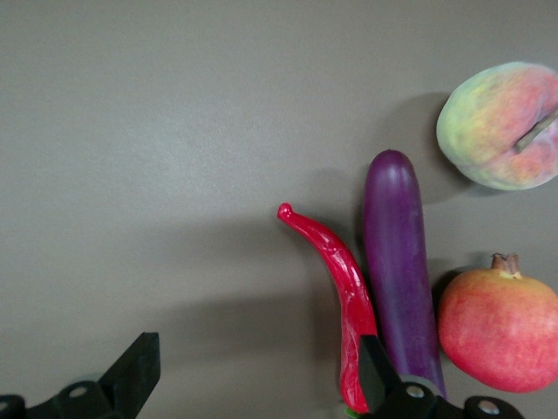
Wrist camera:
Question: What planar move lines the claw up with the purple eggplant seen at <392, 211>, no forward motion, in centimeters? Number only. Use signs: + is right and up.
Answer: +8.0, +5.9

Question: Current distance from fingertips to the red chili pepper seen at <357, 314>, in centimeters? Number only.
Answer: 9.5

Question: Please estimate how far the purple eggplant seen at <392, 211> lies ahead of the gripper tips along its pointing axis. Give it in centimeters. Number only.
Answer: 5.5

